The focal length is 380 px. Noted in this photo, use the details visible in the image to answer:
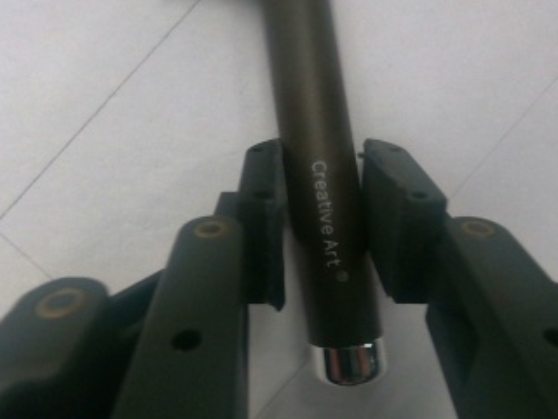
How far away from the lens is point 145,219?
0.364ft

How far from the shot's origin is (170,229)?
0.364ft

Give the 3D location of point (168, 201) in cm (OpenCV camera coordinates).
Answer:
(-3.2, -0.2, 11.1)

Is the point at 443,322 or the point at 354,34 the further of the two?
the point at 354,34

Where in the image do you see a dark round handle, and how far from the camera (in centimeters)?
[313,86], 9.2 centimeters

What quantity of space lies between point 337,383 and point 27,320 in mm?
68

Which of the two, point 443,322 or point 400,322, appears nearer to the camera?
point 443,322

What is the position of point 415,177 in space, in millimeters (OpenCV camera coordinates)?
(29, -7, 79)

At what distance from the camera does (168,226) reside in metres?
0.111

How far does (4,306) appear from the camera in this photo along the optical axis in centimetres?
11.3

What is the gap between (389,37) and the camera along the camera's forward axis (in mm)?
108

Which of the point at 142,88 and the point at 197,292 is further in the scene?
the point at 142,88

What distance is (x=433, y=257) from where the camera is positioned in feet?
0.251

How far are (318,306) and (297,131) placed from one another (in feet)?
0.142

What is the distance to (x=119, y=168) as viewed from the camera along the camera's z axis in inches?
4.38

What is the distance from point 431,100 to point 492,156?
0.080 ft

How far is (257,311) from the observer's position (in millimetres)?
110
